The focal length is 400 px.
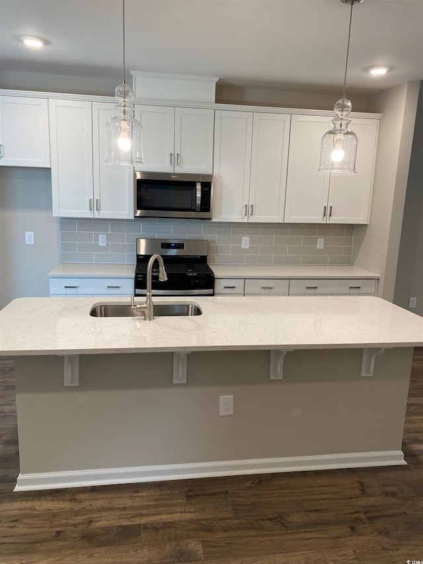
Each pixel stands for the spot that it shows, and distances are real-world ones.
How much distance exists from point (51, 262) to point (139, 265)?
0.91m

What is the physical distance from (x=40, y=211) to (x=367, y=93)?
3.37 metres

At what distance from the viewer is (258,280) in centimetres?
370

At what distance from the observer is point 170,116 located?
11.6ft

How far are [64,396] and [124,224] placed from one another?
2.23 meters

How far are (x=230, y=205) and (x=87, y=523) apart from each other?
2765 millimetres

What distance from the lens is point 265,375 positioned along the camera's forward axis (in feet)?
7.31

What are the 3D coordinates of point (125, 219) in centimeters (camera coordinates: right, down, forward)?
(-81, -59, 379)

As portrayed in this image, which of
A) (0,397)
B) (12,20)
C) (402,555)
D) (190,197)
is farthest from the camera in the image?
(190,197)

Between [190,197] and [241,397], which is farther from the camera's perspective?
[190,197]

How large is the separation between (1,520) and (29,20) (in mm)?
2812

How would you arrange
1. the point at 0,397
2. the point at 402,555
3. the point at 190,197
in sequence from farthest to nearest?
the point at 190,197 → the point at 0,397 → the point at 402,555

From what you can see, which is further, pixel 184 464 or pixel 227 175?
pixel 227 175

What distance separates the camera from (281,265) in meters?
4.26

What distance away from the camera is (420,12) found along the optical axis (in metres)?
2.23

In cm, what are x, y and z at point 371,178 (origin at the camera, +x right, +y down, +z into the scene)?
(156, -101, 395)

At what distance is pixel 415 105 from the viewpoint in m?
3.53

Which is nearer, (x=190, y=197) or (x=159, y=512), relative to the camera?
(x=159, y=512)

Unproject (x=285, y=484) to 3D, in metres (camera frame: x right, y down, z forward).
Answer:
(0.40, 1.10, 2.19)

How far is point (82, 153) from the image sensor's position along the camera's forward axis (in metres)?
3.53

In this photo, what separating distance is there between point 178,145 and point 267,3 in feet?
5.11

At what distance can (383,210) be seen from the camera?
3791 millimetres

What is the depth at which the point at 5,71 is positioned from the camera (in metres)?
3.59
